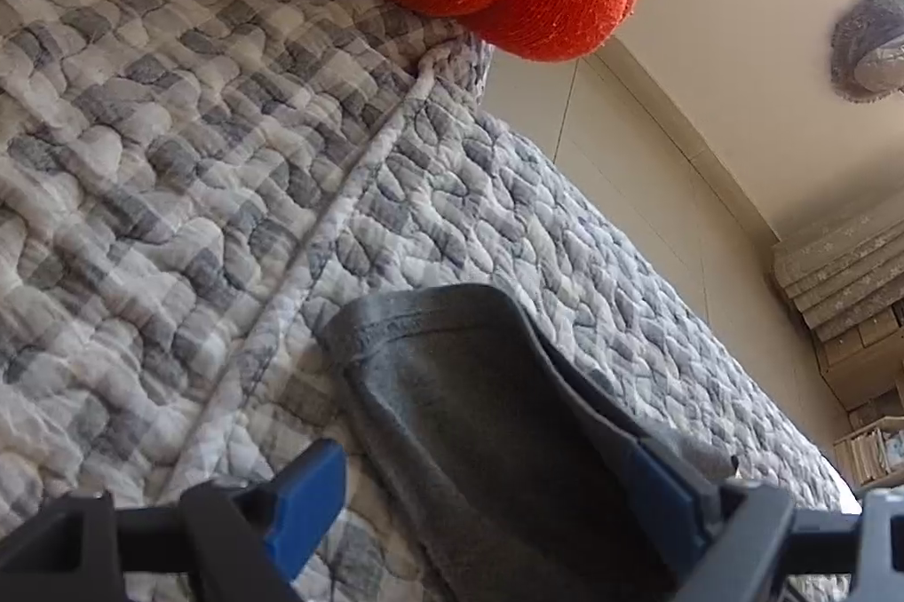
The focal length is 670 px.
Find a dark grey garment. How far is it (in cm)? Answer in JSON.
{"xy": [495, 444], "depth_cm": 18.9}
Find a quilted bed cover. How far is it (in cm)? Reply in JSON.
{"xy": [115, 135], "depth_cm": 18.5}
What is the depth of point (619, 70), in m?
2.113
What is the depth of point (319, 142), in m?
0.253
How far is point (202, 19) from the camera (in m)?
0.240
